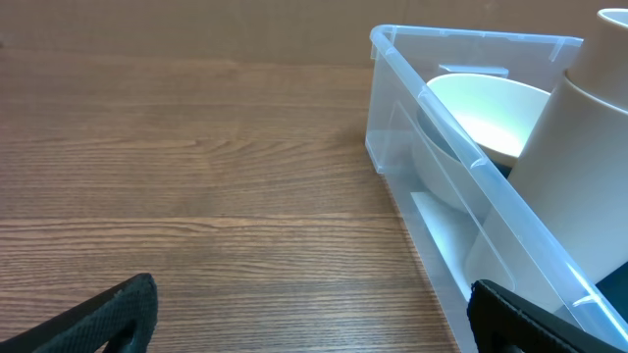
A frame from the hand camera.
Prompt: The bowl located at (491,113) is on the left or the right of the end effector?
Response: Easy: right.

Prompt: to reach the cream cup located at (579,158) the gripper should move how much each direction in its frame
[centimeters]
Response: I'd say 14.0 centimetres right, 0.8 centimetres up and 8.4 centimetres forward.

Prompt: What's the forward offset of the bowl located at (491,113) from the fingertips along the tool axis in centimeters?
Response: Approx. 29.6 centimetres.

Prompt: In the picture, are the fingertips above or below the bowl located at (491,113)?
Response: In the picture, the fingertips are below the bowl located at (491,113).

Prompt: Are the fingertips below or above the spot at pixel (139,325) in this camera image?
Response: The fingertips appear above the spot at pixel (139,325) in the camera image.

